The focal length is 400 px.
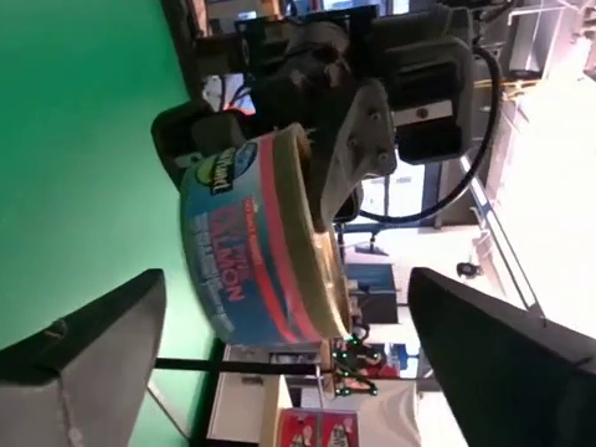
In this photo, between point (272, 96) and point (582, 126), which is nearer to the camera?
point (272, 96)

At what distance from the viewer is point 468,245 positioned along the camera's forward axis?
4971mm

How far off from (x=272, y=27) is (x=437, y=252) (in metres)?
4.807

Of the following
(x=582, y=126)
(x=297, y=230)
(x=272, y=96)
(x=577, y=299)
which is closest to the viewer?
(x=297, y=230)

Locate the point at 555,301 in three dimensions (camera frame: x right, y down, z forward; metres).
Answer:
(1.933, 0.586, 3.247)

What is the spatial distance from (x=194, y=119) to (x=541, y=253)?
419.5cm

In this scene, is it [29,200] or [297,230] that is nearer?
[297,230]

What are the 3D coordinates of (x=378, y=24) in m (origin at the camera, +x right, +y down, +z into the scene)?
(0.053, -0.134, 0.277)

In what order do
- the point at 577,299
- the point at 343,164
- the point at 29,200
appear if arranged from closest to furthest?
the point at 343,164, the point at 29,200, the point at 577,299

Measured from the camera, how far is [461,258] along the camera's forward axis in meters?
4.958

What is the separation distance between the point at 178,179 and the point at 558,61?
4.378 meters

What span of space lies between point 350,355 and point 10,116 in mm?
3933

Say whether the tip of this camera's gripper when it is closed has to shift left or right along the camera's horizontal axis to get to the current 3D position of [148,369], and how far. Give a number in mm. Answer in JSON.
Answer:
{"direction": "left", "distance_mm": 34}

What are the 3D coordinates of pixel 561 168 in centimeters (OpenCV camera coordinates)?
(233.0, -49.2, 381.7)

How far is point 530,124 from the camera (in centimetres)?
414.0

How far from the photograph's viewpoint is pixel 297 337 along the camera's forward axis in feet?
0.465

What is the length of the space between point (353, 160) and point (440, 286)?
12.7 cm

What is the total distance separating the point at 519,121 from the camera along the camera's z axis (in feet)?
14.088

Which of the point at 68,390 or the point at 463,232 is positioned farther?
the point at 463,232

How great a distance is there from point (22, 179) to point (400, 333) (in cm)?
454.1

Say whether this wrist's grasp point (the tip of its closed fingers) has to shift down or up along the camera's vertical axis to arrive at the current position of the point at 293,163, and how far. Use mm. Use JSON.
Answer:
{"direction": "up", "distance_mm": 37}

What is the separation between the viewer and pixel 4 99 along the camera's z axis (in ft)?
0.783

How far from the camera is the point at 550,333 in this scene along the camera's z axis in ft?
0.244

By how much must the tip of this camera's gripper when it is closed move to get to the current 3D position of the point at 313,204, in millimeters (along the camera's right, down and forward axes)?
(7, -26, 60)

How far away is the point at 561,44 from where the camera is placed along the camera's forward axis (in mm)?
3623

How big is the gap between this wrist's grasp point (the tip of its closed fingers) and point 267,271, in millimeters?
22

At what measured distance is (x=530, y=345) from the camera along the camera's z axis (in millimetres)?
71
